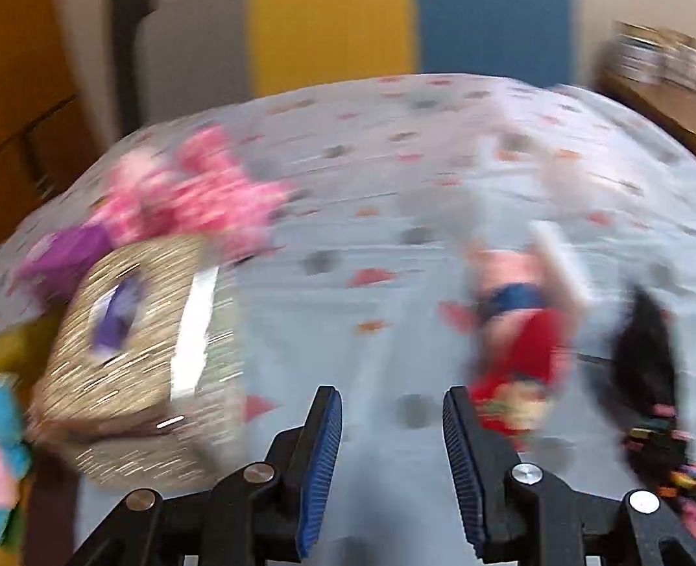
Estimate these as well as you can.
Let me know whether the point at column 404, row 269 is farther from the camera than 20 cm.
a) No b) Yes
b
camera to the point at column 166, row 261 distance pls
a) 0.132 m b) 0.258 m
b
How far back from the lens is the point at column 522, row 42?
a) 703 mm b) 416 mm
a
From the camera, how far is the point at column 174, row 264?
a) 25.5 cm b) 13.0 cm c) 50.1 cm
a
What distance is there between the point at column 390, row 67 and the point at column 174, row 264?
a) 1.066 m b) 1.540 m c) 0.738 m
c
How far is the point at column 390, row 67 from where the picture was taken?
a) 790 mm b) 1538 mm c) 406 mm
a
